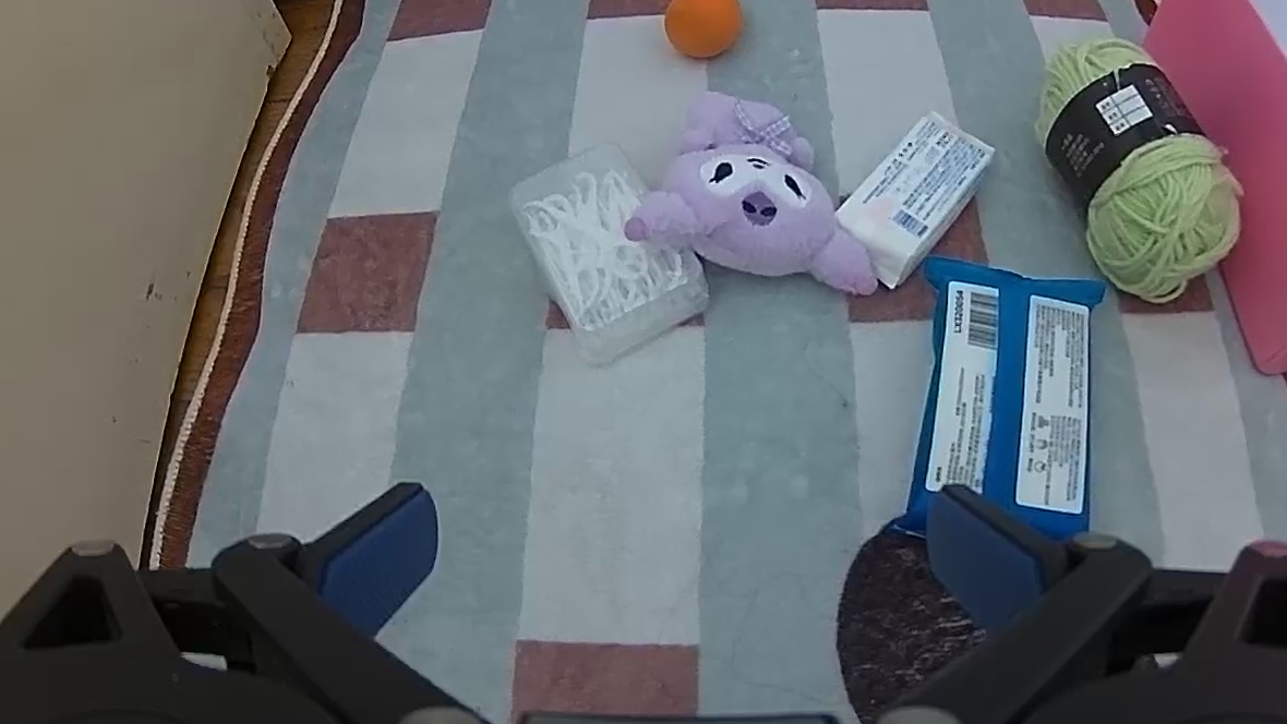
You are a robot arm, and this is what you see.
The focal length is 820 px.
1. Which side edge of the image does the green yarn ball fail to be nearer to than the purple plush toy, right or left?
left
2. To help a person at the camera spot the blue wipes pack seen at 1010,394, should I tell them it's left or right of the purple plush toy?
right
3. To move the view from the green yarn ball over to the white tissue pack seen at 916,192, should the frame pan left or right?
left
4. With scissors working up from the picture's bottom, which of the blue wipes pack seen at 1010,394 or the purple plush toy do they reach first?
the blue wipes pack
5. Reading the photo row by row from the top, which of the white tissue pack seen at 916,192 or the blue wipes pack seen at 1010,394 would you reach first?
the white tissue pack
